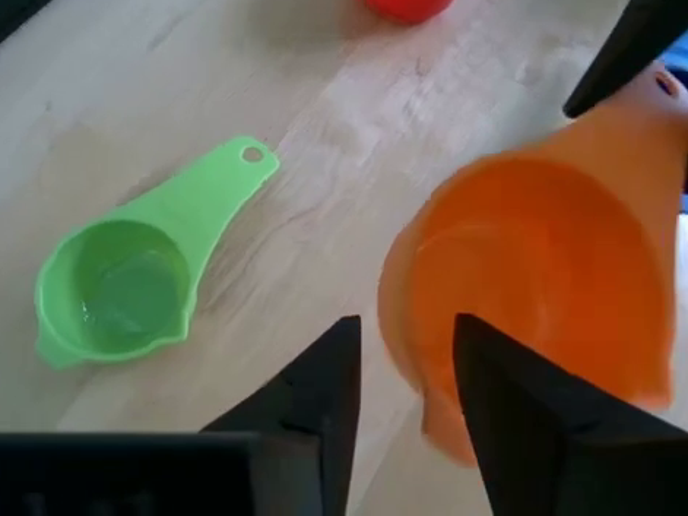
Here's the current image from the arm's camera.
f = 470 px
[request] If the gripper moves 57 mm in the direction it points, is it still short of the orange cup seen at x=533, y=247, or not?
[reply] no
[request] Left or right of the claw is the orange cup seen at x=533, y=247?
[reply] Confirmed: right.
